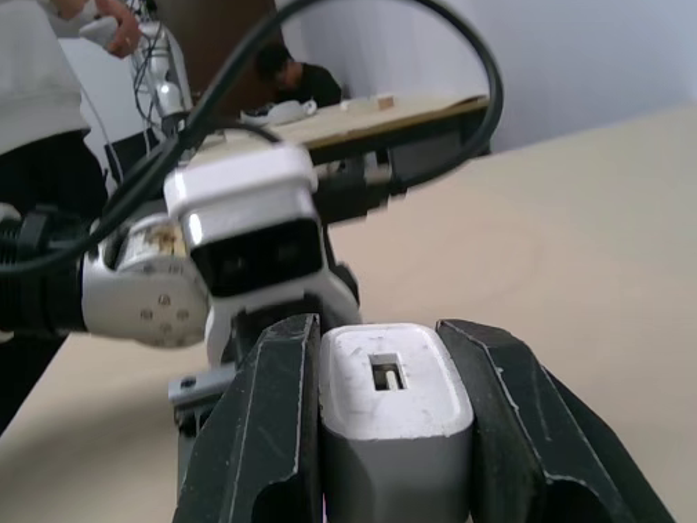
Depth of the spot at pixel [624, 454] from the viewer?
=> 6.3cm
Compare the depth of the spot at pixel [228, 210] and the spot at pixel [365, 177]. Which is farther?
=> the spot at pixel [365, 177]
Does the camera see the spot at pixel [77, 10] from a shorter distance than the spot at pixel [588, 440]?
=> nope
